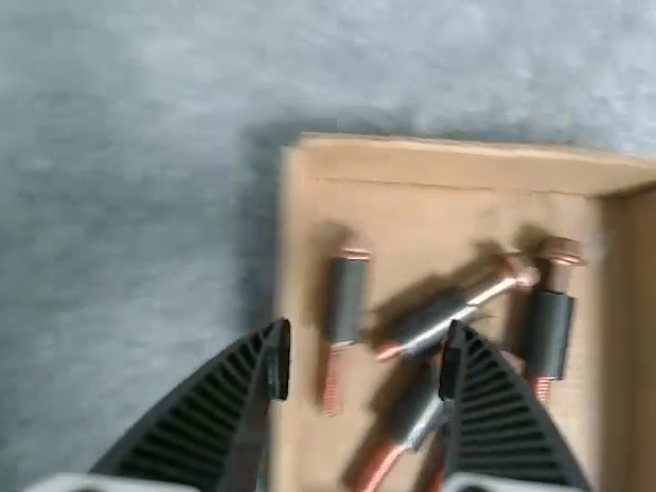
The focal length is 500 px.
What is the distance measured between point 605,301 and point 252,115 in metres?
0.18

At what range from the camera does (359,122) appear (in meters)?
0.23

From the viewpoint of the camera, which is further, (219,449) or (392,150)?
(392,150)

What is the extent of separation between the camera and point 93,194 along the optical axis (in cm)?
22.8

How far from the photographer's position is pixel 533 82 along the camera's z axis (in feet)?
0.77

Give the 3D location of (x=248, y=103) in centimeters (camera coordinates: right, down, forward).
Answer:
(-3.7, -6.6, 23.3)

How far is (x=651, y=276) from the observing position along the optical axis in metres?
0.21

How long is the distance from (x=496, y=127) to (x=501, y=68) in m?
0.03

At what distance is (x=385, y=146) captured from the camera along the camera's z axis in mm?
188

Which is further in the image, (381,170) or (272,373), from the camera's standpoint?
(381,170)

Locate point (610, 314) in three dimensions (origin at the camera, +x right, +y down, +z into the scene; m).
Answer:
(0.125, 0.030, 0.221)

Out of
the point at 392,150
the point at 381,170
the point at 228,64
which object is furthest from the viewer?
the point at 228,64

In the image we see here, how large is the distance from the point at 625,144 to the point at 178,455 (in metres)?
0.23

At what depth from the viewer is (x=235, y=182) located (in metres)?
0.23

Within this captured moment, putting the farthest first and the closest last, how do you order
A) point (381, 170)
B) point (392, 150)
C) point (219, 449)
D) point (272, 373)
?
point (381, 170) > point (392, 150) > point (272, 373) > point (219, 449)

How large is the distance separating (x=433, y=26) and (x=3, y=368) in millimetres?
249

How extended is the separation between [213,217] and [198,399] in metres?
0.14

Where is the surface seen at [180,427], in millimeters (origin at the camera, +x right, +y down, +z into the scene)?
(-26, 32, 88)

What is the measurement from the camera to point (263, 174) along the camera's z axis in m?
0.23

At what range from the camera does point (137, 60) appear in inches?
9.23

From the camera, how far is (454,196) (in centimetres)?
22.6

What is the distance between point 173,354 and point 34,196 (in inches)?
3.76

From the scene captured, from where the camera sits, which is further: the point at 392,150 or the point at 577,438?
the point at 577,438
